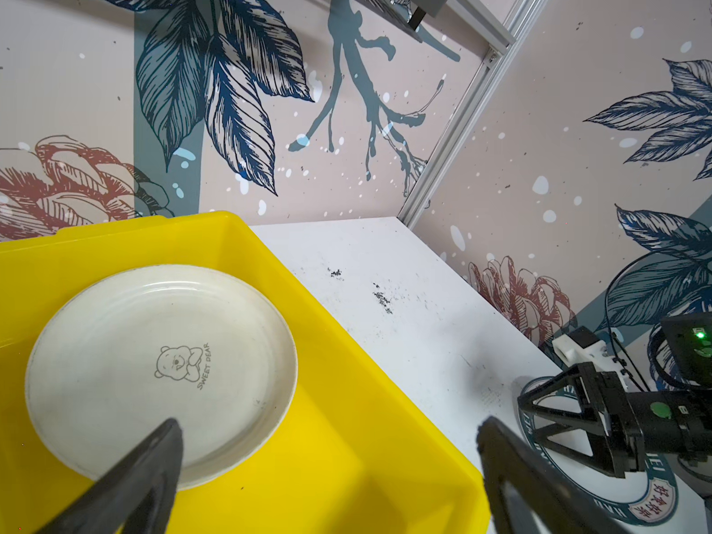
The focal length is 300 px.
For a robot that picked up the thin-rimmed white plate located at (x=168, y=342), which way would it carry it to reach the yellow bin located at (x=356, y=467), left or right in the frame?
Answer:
right
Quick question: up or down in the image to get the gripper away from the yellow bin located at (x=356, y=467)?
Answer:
up
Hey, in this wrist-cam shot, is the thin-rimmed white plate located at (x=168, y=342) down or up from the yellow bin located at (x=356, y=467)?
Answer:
up
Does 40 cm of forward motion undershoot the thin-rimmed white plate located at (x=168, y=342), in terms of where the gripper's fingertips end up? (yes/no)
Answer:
No
